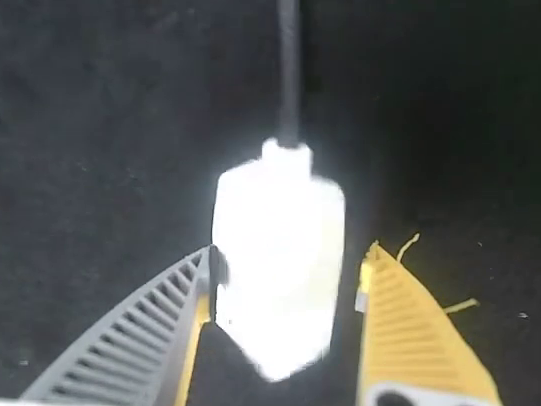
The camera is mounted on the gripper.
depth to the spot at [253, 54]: 0.10m
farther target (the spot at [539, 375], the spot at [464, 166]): the spot at [539, 375]
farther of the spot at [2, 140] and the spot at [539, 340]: the spot at [539, 340]
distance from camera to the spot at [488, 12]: 0.10m
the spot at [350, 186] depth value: 0.12m
